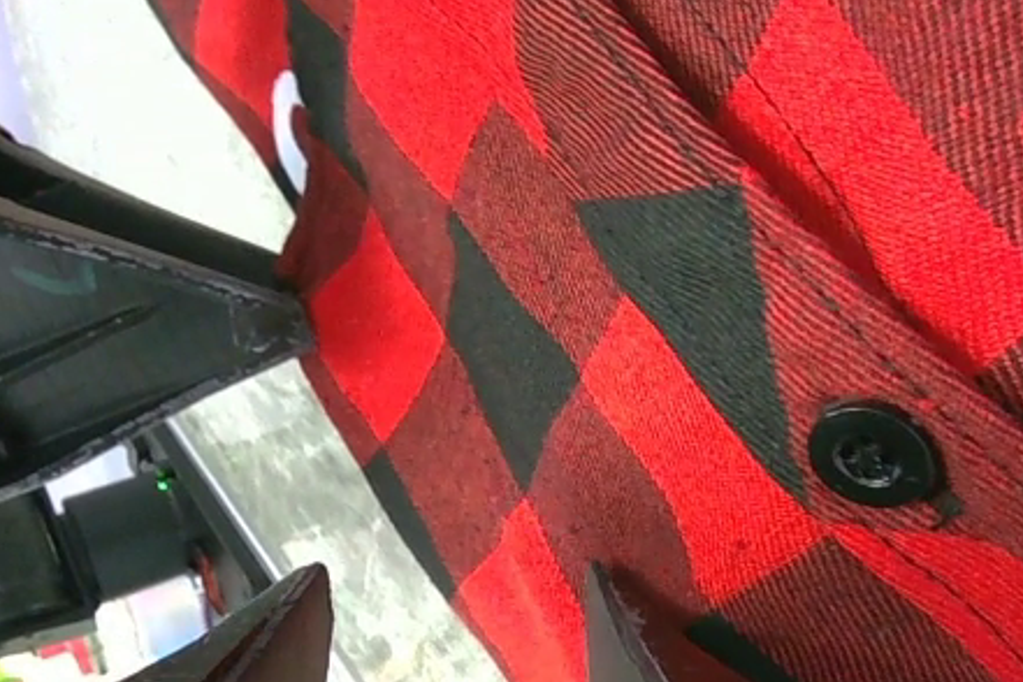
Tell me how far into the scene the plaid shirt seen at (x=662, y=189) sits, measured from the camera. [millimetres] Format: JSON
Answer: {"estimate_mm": 104}
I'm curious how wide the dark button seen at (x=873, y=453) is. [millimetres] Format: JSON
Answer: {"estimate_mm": 13}
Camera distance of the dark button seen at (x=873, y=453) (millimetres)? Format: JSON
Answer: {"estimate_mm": 88}
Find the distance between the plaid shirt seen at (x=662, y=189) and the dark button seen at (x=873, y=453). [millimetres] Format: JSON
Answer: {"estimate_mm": 39}
